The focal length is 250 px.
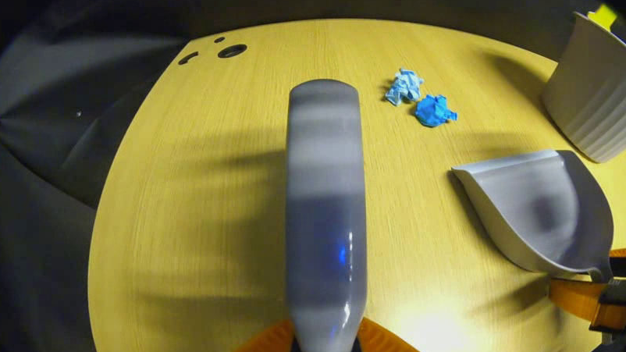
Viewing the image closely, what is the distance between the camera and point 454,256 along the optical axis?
6.95 inches

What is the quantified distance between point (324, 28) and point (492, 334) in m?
0.58

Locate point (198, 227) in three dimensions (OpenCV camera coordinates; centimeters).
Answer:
(-10.4, 5.0, 20.5)

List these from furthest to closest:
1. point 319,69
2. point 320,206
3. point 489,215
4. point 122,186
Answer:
point 319,69 > point 122,186 > point 489,215 > point 320,206

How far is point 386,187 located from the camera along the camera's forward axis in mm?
216

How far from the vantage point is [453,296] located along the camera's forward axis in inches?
6.21

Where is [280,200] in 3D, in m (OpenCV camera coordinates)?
(-0.028, 0.024, 0.215)

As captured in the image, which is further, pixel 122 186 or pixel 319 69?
pixel 319 69

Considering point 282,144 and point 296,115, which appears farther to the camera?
point 282,144

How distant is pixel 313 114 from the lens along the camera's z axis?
118 mm

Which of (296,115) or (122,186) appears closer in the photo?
(296,115)

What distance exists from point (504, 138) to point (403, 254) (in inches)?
8.75

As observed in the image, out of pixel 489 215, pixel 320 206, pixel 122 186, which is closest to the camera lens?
pixel 320 206

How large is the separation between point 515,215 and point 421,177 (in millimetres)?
113

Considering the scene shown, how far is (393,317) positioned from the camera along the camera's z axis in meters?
0.15

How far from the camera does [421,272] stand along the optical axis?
6.80 inches

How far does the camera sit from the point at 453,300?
6.13 inches

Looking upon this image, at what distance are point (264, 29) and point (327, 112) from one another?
18.08 inches

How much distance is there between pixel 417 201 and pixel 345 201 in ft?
0.43

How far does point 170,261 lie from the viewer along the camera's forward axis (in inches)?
7.37

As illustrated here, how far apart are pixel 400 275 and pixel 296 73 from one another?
30.4 cm

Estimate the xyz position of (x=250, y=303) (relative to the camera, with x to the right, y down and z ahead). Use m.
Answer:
(-0.050, 0.110, 0.166)

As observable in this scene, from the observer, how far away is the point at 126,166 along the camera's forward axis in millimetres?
255
